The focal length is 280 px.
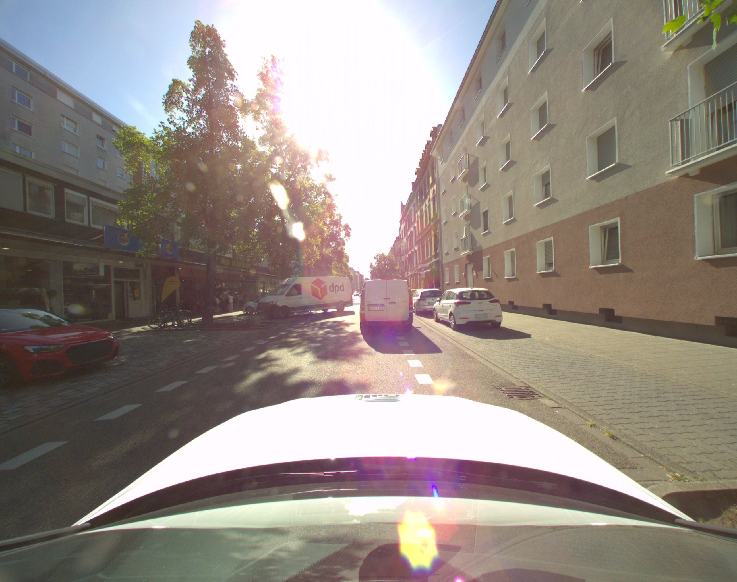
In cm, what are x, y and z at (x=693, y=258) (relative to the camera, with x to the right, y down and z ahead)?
(702, -66, 606)

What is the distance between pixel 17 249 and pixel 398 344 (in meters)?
15.3

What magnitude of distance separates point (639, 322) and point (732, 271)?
8.20 feet

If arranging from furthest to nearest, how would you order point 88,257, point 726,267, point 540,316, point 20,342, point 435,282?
point 435,282 > point 88,257 > point 540,316 > point 726,267 > point 20,342

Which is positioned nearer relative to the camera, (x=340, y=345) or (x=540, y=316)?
(x=340, y=345)

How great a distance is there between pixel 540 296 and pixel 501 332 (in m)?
4.23

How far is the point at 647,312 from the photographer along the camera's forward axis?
23.3ft

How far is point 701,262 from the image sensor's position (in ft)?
19.4

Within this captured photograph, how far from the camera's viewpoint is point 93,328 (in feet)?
20.2

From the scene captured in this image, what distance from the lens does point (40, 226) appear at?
1182 centimetres

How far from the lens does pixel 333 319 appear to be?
574 inches

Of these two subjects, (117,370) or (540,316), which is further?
(540,316)

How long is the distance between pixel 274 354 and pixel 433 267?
26.0 m

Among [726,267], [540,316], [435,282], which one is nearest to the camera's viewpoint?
[726,267]

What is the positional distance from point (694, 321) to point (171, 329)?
55.4 ft

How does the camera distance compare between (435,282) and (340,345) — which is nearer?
(340,345)

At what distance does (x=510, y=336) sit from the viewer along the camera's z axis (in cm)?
798

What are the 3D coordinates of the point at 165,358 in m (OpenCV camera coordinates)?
(-5.37, 1.75, 7.12)

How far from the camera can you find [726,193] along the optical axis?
18.8ft

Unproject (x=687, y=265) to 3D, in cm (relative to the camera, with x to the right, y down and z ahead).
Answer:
(705, -52, 619)

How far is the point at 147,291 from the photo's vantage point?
56.6 feet

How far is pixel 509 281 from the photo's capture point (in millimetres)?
14191

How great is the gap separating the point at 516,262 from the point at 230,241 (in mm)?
13610
